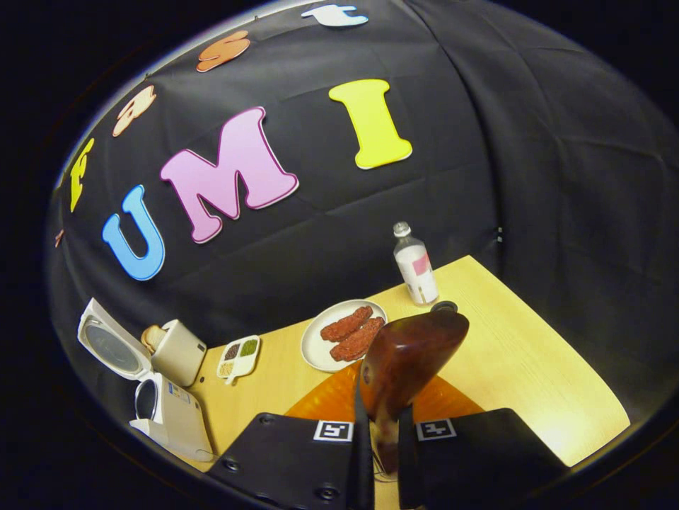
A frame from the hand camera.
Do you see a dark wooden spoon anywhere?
Yes
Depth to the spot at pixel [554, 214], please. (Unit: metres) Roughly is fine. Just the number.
0.43
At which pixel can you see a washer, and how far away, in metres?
Not found
